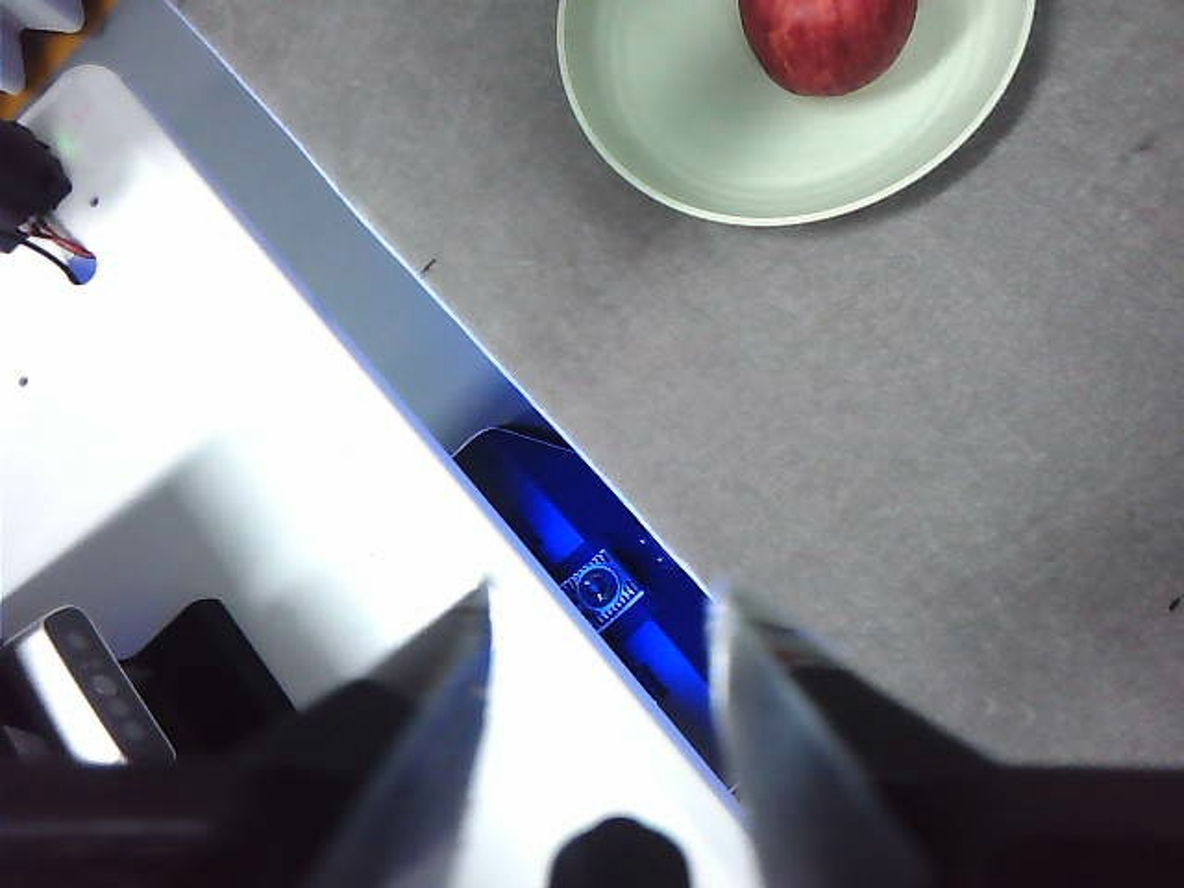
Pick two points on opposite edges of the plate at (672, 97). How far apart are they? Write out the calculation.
Real size ≈ 17.3 cm
Edge pixels: (574, 112), (988, 112)
Size in the image = 988 - 574 = 414 px
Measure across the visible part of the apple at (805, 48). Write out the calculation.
Real size ≈ 5.8 cm
Edge pixels: (753, 48), (901, 48)
Size in the image = 901 - 753 = 148 px
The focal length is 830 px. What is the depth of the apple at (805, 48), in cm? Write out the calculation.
Depth = focal length * real size / size in the image = 830 * 5.8 / 148 = 32.5 cm
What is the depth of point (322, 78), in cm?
43.2
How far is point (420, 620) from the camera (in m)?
0.38
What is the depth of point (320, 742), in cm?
8.1
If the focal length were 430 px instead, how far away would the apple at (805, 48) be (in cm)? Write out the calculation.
Depth = focal length * real size / size in the image = 430 * 5.8 / 148 = 16.9 cm
